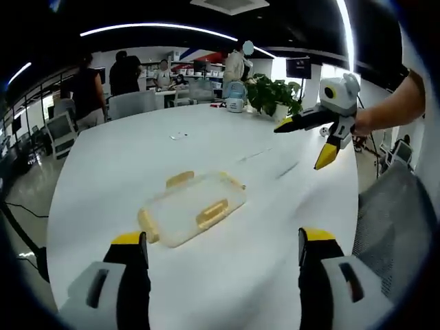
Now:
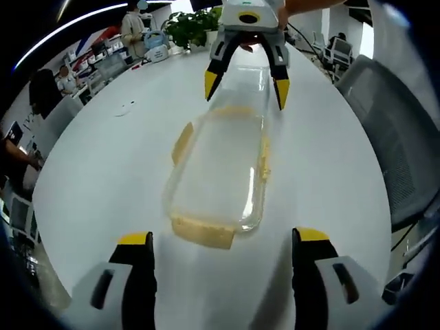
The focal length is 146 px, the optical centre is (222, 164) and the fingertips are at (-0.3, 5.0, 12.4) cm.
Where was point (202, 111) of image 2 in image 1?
[221, 168]
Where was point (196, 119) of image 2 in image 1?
[207, 171]
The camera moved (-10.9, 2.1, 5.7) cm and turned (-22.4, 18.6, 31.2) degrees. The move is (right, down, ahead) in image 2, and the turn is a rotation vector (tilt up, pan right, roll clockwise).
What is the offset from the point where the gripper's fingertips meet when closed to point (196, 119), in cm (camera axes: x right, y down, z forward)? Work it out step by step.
In image 1: (207, 171)
Lens distortion: small
Corrected for the turn = (207, 171) rotated by (22.4, -18.6, -31.2) degrees = (146, 135)
Shift in x = 146 − 196 = -50 px
Pixels from centre = 146 − 222 = -76 px
Depth = (focal length × move right − pixels from centre × move ahead) ÷ shift = (146 × (-10.9) − (-76) × 5.7) ÷ (-50) = (-1591.4 − (-433.2)) ÷ (-50) = -1158.2 ÷ (-50) = 23.2 cm
Right of the camera ≈ -4.4 cm
Down from the camera ≈ -7.6 cm
Offset = (right, down, depth) − fingertips = (-4.4, -7.6, 23.2) − (-0.3, 5.0, 12.4) = (-4.1, -12.6, 10.8) cm
Would the fingertips close on that exact spot? no
